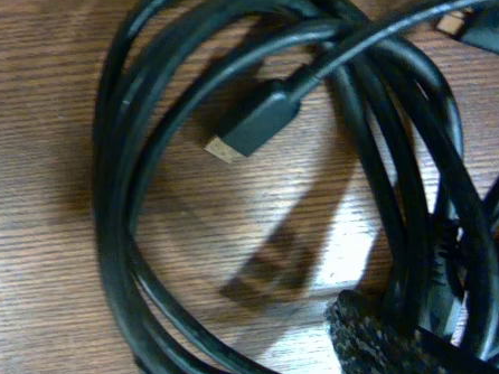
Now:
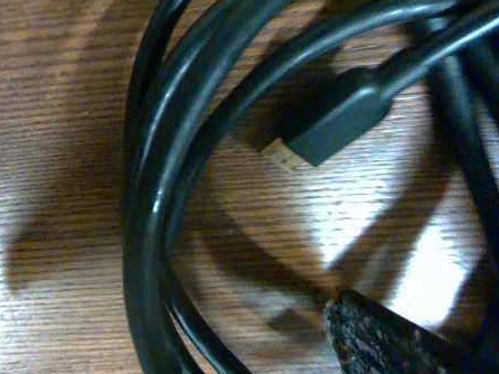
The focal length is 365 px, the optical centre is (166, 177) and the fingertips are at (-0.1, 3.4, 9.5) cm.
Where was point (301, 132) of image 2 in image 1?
[232, 131]
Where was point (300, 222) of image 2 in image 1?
[240, 203]
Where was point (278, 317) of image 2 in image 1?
[227, 285]
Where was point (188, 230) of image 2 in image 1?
[149, 213]
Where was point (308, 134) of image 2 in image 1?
[237, 132]
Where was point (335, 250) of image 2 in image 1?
[269, 226]
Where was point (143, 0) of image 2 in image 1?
[106, 26]
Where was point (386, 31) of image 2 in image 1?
[294, 50]
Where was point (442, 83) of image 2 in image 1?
[339, 90]
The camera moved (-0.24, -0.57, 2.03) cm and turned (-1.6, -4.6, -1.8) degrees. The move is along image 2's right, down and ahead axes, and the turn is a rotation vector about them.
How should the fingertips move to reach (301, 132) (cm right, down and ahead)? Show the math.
Same point in image 1: (232, 131)
Lens distortion: small
Without the rotation = (232, 131) rotated by (1.6, 4.6, 1.8) degrees = (265, 122)
Disparity in x = 265 - 301 = -36 px
Pixels from centre = 265 - 166 = 99 px
Depth = (focal length * move right - pixels from centre * move ahead) / disparity = (365 * (-0.24) - 99 * 2.03) / (-36) = (-87.6 - 200.97) / (-36) = -288.57 / (-36) = 8.0 cm
Right of the camera = (x - centre x) * depth / focal length = (301 - 166) * 8.0 / 365 = 3.0 cm
Down from the camera = (y - centre y) * depth / focal length = (132 - 177) * 8.0 / 365 = -1.0 cm
Offset = (right, down, depth) - fingertips = (3.0, -1.0, 8.0) - (-0.1, 3.4, 9.5) = (3.1, -4.4, -1.5) cm
Would closing now pinch that exact spot? no
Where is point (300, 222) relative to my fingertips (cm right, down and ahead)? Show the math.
Same point in image 1: (240, 203)
Lens distortion: small
Without the rotation = (240, 203) rotated by (1.6, 4.6, 1.8) degrees = (270, 196)
Disparity in x = 270 - 300 = -30 px
Pixels from centre = 270 - 166 = 104 px
Depth = (focal length * move right - pixels from centre * move ahead) / disparity = (365 * (-0.24) - 104 * 2.03) / (-30) = (-87.6 - 211.12) / (-30) = -298.72 / (-30) = 10.0 cm
Right of the camera = (x - centre x) * depth / focal length = (300 - 166) * 10.0 / 365 = 3.7 cm
Down from the camera = (y - centre y) * depth / focal length = (222 - 177) * 10.0 / 365 = 1.2 cm
Offset = (right, down, depth) - fingertips = (3.7, 1.2, 10.0) - (-0.1, 3.4, 9.5) = (3.8, -2.2, 0.5) cm
Would closing now pinch that exact spot? maybe
